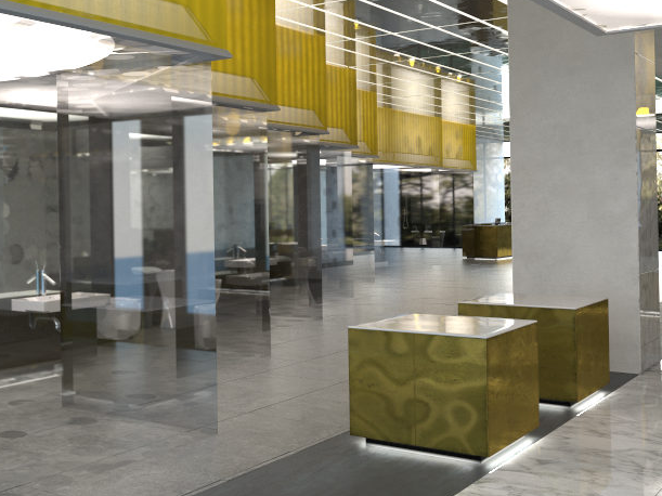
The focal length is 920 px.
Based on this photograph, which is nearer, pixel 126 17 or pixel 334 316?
pixel 126 17

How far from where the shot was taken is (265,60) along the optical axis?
14531mm

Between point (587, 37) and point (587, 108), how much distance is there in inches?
39.4

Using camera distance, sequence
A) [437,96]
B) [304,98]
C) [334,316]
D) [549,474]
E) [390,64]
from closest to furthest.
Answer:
[549,474]
[304,98]
[334,316]
[390,64]
[437,96]

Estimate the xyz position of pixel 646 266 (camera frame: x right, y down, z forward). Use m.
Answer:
(4.19, 0.24, 14.67)

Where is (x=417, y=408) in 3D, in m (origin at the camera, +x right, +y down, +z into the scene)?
(0.73, 1.47, 9.14)

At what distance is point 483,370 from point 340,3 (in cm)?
961

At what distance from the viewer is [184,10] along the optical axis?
883 centimetres

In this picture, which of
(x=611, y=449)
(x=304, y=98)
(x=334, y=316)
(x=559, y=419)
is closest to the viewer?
(x=611, y=449)

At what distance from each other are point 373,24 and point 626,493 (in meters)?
12.3

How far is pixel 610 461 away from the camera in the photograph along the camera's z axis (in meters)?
9.37

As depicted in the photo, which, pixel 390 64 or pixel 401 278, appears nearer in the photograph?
pixel 390 64

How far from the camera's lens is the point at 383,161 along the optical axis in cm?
3438

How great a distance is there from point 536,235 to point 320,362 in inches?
142

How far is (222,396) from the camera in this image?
11538 millimetres

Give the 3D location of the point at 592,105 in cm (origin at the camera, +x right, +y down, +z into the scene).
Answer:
(349, -201, 1439)

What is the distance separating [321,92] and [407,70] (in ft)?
21.3

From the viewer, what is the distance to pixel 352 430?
9.43 meters

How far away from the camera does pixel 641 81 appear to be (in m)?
14.5

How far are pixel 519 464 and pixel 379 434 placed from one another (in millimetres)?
1193

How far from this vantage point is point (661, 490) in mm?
8543

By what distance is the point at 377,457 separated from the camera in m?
9.06

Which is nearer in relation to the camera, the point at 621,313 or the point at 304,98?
the point at 621,313
